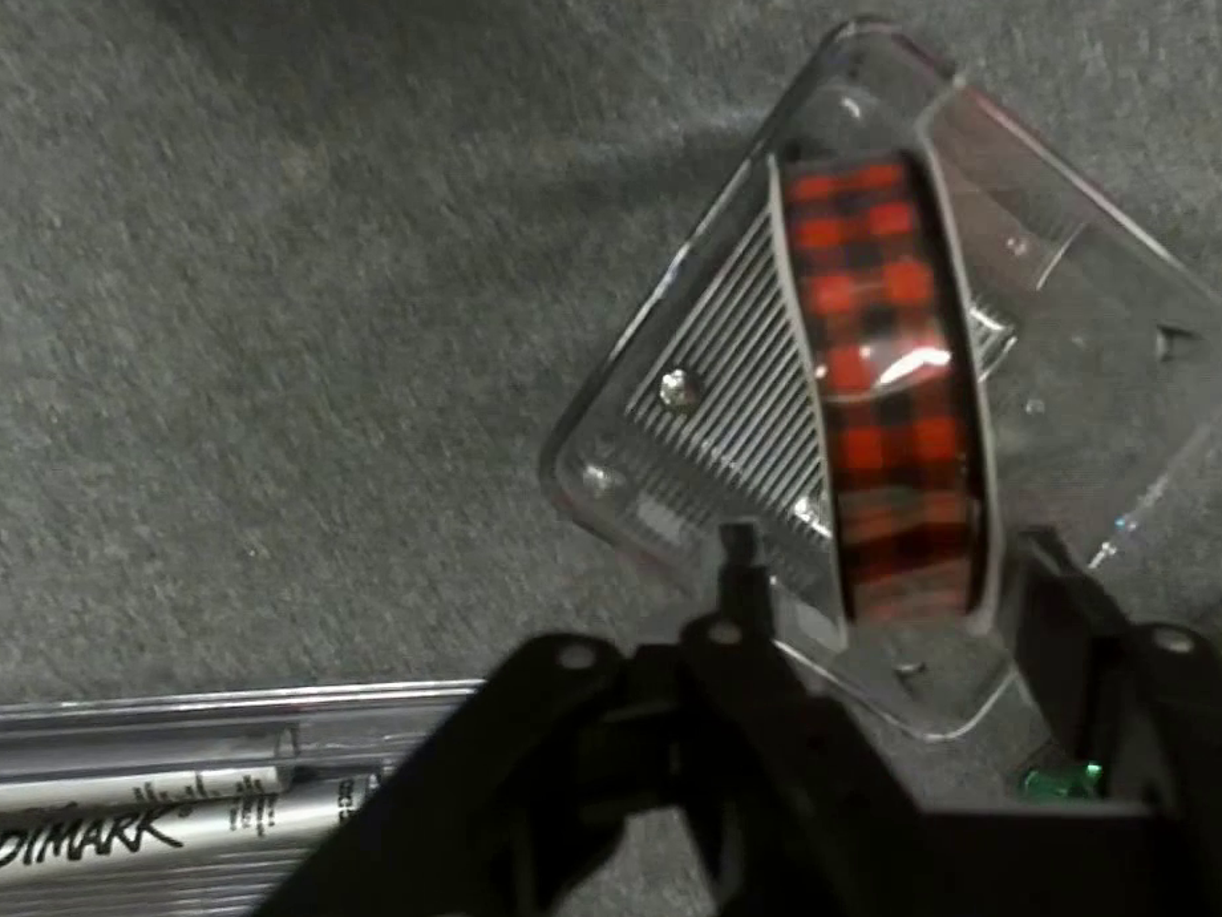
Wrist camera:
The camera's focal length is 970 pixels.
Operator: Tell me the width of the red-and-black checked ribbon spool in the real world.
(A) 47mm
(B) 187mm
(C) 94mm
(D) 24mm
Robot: (D)
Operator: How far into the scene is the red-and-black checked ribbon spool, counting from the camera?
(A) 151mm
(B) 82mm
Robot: (A)
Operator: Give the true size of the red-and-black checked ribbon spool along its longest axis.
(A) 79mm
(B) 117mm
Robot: (A)
